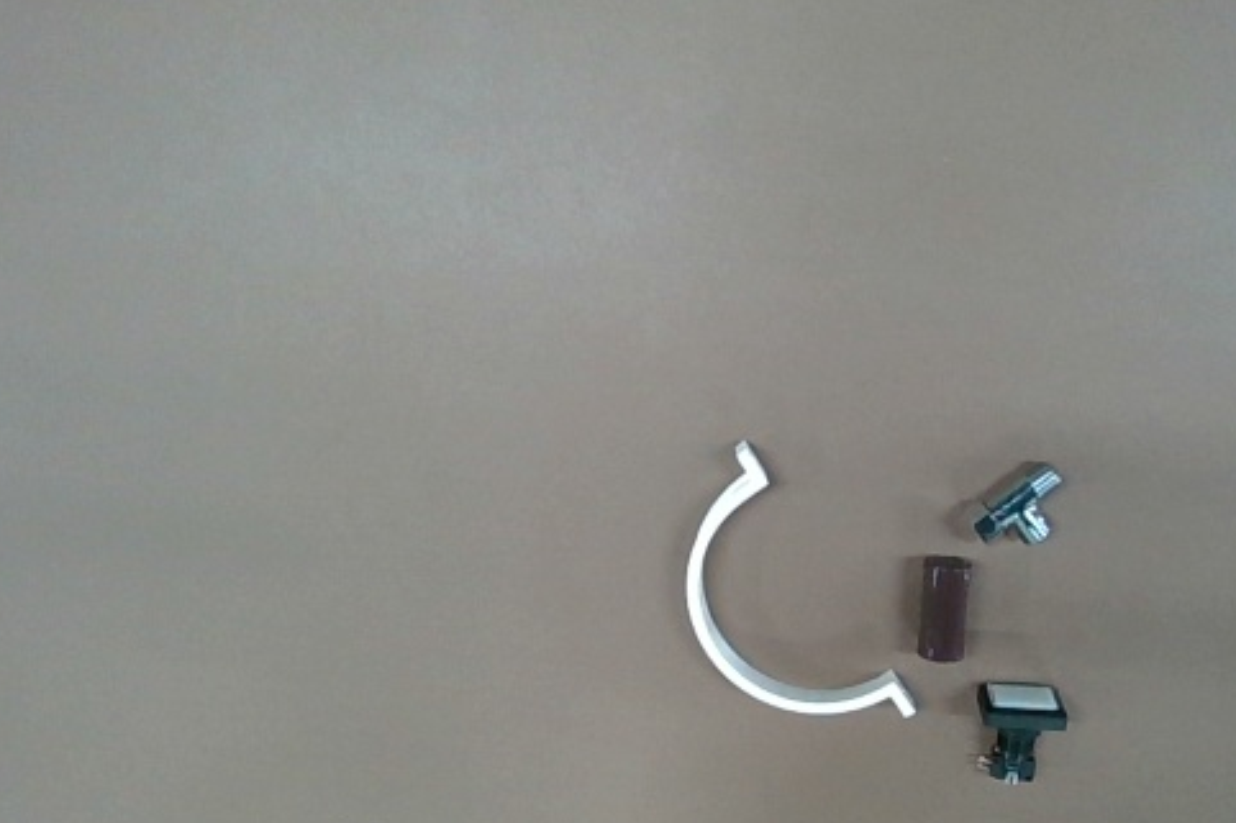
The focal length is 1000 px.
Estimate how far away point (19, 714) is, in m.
0.685
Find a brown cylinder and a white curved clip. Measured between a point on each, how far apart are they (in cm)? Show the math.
Brown cylinder: at (947, 575), depth ≈ 60.1 cm
White curved clip: at (883, 685), depth ≈ 62.6 cm
Gap in the image plane ≈ 7.9 cm
Depth gap = 62.6 - 60.1 = 2.5 cm
Distance = √(gap in the image plane² + depth gap²) = √(7.9² + 2.5²) = 8.3 cm
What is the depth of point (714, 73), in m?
0.569
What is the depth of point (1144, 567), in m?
0.617
